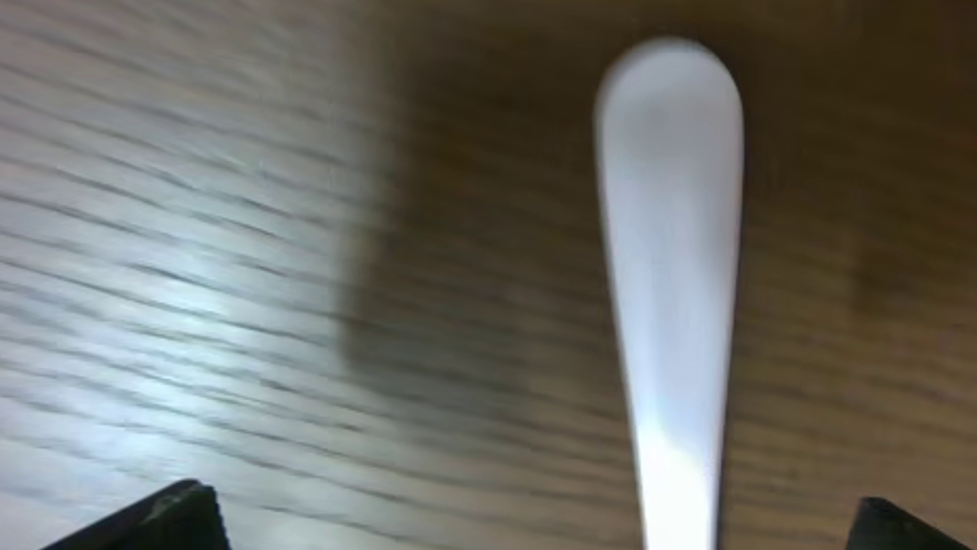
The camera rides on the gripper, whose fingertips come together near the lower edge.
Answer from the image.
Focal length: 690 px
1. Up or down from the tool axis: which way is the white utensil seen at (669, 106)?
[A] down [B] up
B
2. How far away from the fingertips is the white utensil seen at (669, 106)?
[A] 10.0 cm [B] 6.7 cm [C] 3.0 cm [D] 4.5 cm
B
